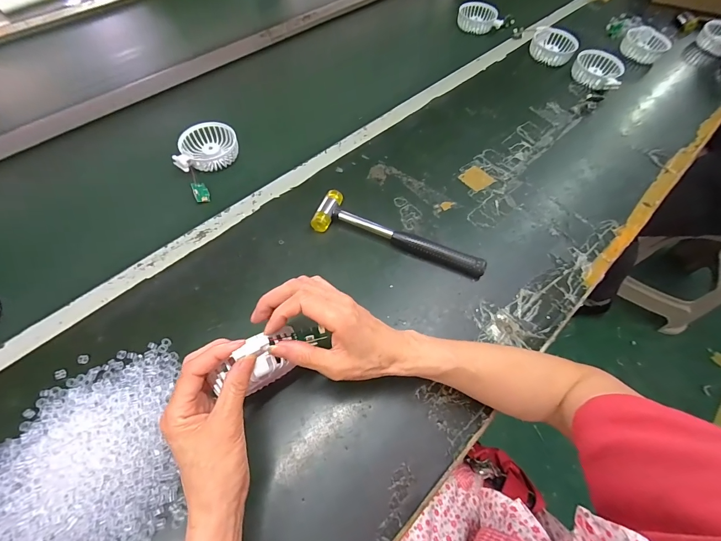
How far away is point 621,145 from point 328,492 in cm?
73.0

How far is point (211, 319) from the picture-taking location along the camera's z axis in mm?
404

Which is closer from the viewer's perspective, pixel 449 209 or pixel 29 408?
pixel 29 408

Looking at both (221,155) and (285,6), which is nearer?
(221,155)

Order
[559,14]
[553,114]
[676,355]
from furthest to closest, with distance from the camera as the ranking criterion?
[676,355] → [559,14] → [553,114]

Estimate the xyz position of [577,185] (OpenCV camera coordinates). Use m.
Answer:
(0.370, -0.144, 0.574)

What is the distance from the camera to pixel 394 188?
52.2 cm

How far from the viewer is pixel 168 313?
15.77 inches

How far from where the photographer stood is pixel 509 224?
50.2 centimetres

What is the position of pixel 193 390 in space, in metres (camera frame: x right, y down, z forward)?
(-0.132, 0.094, 0.267)

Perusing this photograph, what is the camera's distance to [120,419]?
0.326m

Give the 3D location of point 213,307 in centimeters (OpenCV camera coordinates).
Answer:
(-17.9, 4.5, 41.0)

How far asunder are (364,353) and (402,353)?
0.154 feet

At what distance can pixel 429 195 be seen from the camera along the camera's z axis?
1.707 ft

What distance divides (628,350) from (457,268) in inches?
42.93

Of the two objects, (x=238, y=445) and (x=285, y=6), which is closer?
(x=238, y=445)

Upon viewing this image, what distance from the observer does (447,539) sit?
1.174 feet

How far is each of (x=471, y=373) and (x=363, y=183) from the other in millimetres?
321

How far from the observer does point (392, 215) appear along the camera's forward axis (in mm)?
498

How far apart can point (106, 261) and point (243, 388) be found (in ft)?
2.025

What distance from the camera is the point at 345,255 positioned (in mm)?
466

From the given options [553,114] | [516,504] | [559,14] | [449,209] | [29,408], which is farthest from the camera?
[559,14]

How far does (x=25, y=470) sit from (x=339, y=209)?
0.416 m
